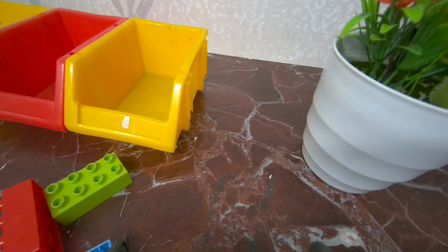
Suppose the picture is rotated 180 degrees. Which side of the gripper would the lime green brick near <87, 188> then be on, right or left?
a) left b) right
b
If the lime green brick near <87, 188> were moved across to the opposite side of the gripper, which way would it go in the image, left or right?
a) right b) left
a
